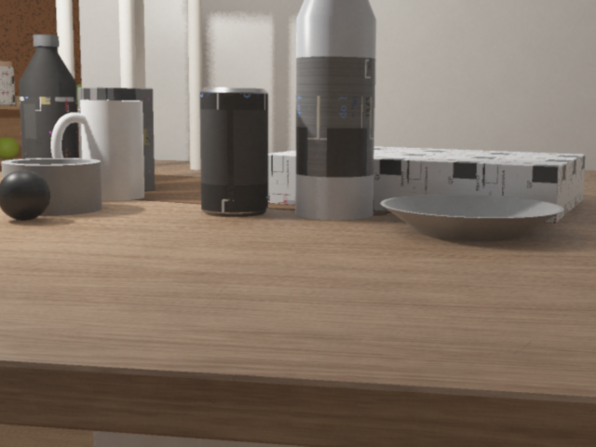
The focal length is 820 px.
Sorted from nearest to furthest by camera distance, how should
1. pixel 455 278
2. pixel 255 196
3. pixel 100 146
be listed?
pixel 455 278, pixel 255 196, pixel 100 146

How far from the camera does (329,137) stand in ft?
2.49

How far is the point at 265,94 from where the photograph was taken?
790 mm

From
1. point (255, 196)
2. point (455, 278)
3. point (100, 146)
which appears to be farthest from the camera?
point (100, 146)

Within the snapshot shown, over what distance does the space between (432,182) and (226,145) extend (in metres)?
0.20

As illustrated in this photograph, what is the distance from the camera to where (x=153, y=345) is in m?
0.38

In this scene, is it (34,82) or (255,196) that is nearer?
(255,196)

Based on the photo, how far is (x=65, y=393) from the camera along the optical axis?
0.35 meters

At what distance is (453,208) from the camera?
0.77 m

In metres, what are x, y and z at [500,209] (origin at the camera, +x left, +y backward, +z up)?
(-0.188, -0.756, 0.013)

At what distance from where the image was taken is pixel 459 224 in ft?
2.12

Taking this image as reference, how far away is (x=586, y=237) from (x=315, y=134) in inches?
10.15

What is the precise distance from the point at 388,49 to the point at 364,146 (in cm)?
67.9

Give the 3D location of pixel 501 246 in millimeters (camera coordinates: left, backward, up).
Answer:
(-160, -642, -18)

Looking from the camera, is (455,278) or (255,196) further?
(255,196)

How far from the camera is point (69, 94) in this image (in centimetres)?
101.6

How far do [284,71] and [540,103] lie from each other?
1.452 ft

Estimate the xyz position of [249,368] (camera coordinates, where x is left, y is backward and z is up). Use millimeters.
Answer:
(21, -349, -61)

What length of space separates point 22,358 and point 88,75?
1.22 meters

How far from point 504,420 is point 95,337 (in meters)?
0.19

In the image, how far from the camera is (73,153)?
40.54 inches

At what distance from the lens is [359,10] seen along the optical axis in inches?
29.47

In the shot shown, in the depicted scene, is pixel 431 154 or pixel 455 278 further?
pixel 431 154
